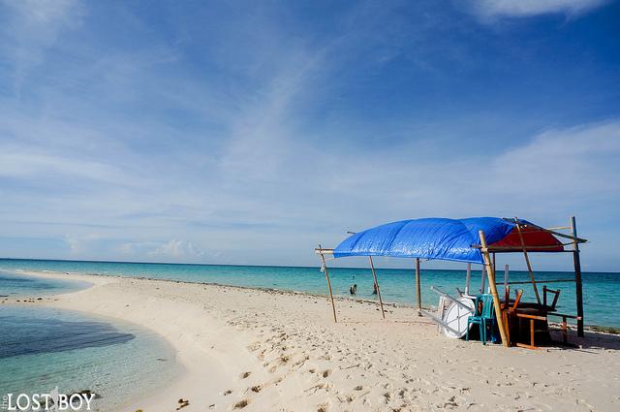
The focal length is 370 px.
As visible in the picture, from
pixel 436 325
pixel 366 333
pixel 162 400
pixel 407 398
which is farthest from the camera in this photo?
pixel 436 325

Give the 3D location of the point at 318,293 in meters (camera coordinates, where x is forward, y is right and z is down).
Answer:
(30.92, 0.68, 7.20)

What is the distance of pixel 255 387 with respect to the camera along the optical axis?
6.80 meters

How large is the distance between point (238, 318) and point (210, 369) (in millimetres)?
4627

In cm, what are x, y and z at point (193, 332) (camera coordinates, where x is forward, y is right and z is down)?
(1255, -391, 425)

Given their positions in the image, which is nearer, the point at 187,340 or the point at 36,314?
the point at 187,340

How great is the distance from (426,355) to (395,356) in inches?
27.4

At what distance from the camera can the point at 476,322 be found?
9.47 metres

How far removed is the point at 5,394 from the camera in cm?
719

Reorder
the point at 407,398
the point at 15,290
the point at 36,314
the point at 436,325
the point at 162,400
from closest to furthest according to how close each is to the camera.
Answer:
the point at 407,398 < the point at 162,400 < the point at 436,325 < the point at 36,314 < the point at 15,290

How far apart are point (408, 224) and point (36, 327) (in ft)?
45.8

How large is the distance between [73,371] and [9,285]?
30.7 meters

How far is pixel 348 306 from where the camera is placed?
62.3 ft

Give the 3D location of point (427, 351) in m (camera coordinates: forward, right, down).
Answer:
(8.34, 2.62, 3.24)

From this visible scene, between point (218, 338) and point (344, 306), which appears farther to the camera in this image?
point (344, 306)

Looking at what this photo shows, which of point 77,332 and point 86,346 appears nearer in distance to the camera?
point 86,346

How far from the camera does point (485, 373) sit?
6.54 meters

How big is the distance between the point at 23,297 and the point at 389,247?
23.8 meters

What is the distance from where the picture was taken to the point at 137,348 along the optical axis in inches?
439

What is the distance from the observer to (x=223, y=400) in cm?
652

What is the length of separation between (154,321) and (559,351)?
45.9 feet

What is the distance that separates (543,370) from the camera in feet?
22.5

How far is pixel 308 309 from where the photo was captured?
17094mm
